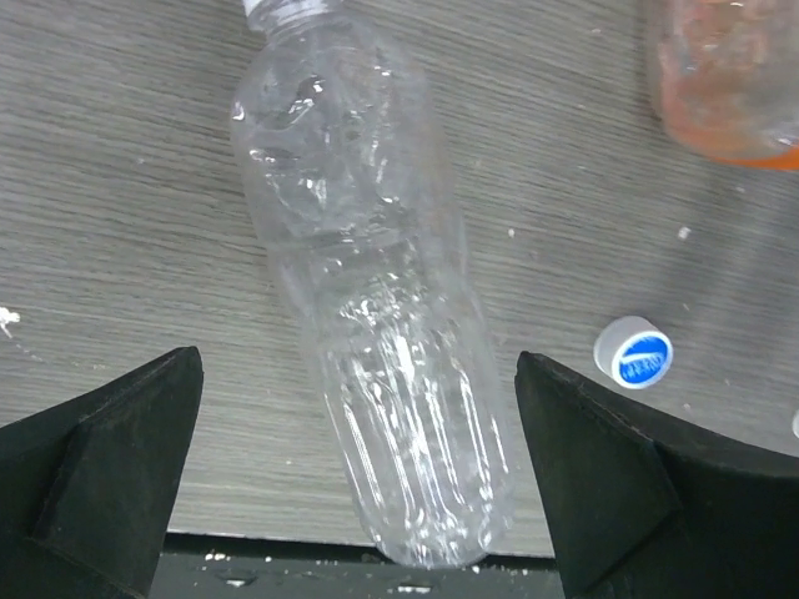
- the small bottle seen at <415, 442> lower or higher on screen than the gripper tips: Lower
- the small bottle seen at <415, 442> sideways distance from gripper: Right by 2.0 cm
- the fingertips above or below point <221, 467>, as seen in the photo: Above
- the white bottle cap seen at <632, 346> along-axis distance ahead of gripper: 5.4 cm
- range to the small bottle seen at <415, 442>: 18.5 cm
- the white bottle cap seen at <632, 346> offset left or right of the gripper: Right by 12.0 cm
